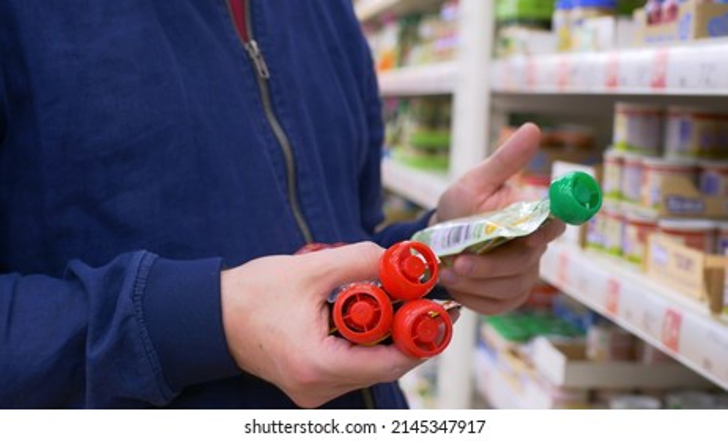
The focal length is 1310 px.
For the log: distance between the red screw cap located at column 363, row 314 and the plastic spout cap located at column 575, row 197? About 14.4cm.
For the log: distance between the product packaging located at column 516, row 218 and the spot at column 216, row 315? About 18.9cm.
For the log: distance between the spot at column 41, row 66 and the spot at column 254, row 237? About 17.5cm.
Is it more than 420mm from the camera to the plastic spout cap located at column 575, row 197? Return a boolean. True
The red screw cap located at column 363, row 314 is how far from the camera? About 72.0cm.
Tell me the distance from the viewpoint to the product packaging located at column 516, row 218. About 79.1cm.
